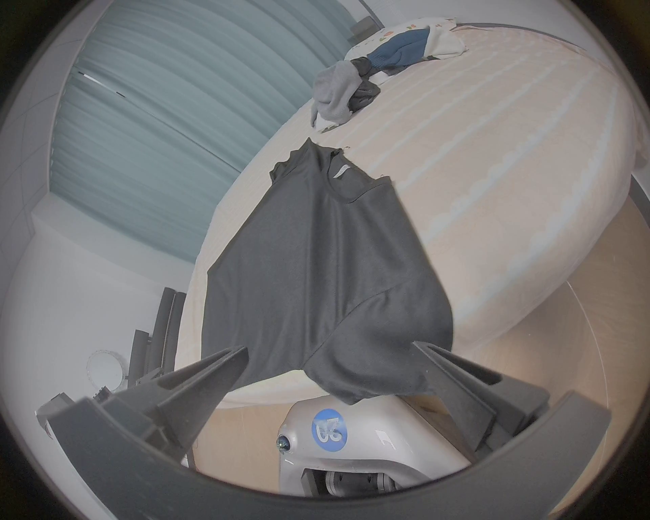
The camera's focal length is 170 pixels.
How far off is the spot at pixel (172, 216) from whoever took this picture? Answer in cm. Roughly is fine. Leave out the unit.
162
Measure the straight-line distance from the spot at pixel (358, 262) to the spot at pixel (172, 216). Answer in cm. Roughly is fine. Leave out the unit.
237
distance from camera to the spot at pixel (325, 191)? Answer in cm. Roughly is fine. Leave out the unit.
29
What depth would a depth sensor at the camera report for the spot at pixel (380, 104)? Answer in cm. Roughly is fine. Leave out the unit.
32
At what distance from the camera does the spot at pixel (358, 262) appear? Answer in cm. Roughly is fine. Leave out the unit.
19
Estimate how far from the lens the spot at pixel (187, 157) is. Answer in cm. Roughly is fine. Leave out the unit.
123
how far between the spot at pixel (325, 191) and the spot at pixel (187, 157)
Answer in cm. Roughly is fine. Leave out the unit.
181
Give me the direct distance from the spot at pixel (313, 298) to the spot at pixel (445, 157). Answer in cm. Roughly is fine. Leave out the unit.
24
